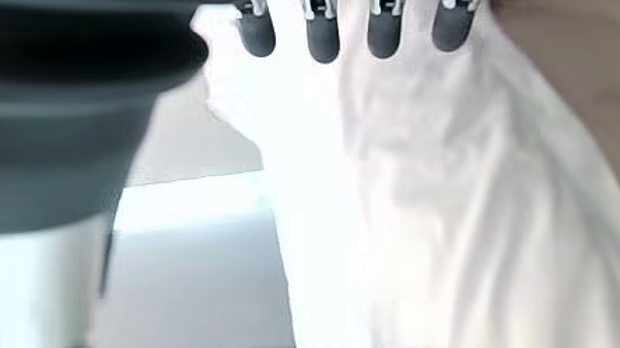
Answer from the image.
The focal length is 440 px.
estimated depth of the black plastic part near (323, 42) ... 169 millimeters
